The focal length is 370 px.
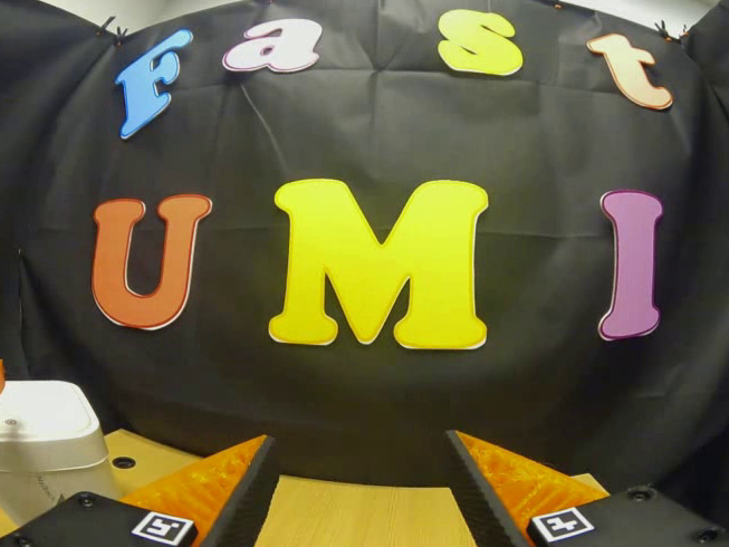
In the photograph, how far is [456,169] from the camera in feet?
1.934

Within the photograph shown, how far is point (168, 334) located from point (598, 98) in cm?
109.1

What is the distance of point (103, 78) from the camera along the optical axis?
2.239ft

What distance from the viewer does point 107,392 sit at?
23.15 inches

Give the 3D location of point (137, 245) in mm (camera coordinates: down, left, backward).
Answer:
(-67, 453, -613)

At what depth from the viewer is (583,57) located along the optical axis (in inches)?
24.79

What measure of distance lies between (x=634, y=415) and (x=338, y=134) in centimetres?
86.9

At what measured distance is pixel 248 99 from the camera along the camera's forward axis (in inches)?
25.29

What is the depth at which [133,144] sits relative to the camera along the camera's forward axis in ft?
2.119

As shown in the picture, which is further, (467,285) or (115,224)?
(115,224)

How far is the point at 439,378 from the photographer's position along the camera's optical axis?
21.65 inches

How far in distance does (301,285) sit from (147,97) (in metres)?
0.677

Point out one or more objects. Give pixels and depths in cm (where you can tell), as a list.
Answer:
- bin [26, 431]
- wooden table [362, 543]: 41.9 cm

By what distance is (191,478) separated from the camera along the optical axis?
0.097m

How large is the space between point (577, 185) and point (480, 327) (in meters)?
0.356

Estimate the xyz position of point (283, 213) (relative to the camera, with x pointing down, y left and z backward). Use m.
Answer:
(-0.118, 0.142, -0.605)

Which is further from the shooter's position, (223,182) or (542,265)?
(223,182)

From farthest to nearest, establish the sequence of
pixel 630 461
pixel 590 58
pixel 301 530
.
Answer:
pixel 590 58 > pixel 630 461 > pixel 301 530
